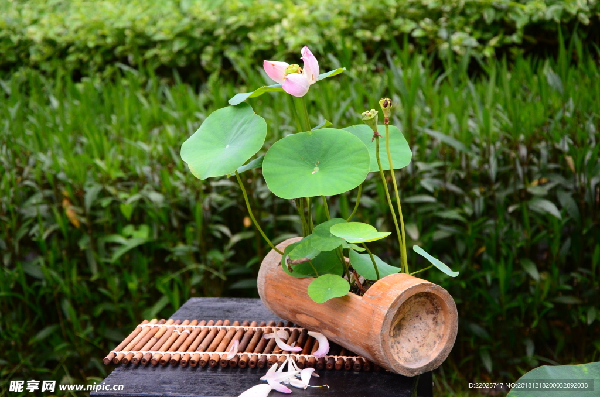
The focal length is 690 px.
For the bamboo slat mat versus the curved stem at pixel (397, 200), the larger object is the bamboo slat mat.
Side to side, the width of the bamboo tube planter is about 9.9 cm.
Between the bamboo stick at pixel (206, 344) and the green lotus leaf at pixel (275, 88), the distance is 30.9 cm.
